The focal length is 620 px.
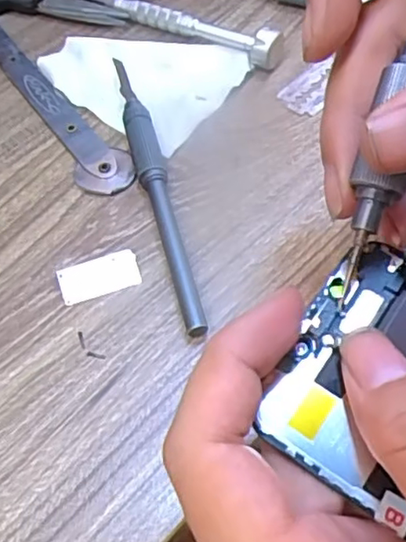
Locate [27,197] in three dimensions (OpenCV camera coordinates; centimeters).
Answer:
(-7.6, -3.2, 27.1)

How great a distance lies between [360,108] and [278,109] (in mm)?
119

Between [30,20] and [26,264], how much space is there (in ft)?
0.52

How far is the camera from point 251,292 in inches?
9.61

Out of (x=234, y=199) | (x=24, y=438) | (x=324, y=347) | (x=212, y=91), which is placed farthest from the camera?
(x=212, y=91)

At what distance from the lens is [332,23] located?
0.17m

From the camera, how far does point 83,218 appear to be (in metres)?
0.26

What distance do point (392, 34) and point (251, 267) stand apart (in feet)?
0.34

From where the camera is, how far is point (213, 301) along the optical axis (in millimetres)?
242

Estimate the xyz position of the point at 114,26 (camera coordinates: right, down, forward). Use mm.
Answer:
(-47, -130, 328)

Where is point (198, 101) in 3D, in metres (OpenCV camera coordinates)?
(-0.002, -0.081, 0.298)

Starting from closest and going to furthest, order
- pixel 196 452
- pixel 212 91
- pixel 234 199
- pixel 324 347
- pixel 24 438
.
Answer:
pixel 196 452, pixel 324 347, pixel 24 438, pixel 234 199, pixel 212 91

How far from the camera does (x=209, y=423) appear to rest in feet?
0.48

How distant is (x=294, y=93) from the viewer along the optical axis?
0.981 ft

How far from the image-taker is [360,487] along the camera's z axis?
0.16 meters

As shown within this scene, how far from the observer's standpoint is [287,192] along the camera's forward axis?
0.882 ft

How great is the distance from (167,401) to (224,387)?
0.242 feet

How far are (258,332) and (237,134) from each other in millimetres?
149

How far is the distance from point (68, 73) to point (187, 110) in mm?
65

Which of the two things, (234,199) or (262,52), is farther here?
(262,52)

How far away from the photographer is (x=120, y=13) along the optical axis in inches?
12.97

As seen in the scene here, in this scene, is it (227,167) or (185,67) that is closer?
(227,167)

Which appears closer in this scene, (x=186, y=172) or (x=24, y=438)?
(x=24, y=438)
